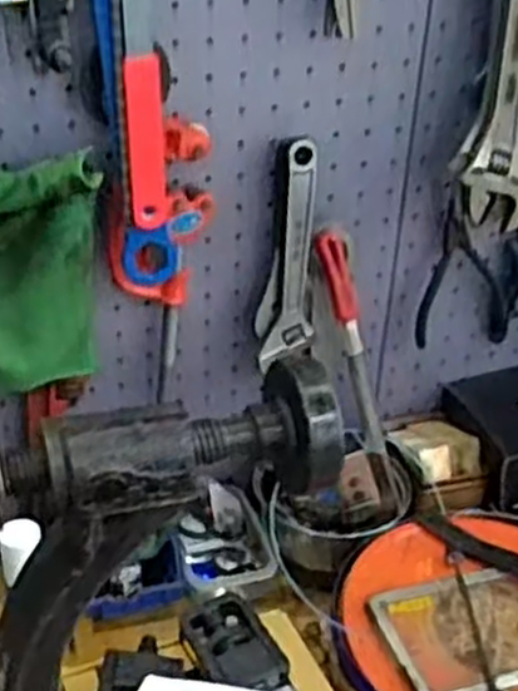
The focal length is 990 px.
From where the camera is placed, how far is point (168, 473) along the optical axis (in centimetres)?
38.9

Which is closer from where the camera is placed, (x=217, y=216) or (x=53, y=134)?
(x=53, y=134)

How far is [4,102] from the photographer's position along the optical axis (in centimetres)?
82.1

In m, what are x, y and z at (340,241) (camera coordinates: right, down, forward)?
(0.074, -0.095, 0.937)

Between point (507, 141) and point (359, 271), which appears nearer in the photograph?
point (507, 141)

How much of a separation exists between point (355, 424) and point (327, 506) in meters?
0.091

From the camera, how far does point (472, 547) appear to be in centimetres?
97.8

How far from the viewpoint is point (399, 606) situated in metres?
0.904

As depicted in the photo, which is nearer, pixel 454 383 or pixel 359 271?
pixel 359 271

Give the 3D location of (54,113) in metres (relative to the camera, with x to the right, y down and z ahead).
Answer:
(-0.170, -0.191, 0.836)

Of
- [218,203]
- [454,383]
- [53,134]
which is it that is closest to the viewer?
[53,134]

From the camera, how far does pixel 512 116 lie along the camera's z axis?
890 mm

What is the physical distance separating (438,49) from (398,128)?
75 millimetres

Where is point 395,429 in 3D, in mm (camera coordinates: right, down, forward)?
(155, 96, 1138)

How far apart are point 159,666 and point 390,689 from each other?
0.200 metres

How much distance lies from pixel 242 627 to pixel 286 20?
20.79 inches

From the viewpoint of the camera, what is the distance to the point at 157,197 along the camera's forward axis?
846 millimetres

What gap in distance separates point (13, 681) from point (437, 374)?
0.765m

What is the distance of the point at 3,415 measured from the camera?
971 mm

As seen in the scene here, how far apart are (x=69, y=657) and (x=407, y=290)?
19.97 inches

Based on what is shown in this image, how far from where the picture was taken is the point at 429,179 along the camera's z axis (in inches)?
38.73

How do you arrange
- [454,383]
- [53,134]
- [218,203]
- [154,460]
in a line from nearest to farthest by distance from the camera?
[154,460] < [53,134] < [218,203] < [454,383]

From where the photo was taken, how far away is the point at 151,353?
38.72 inches
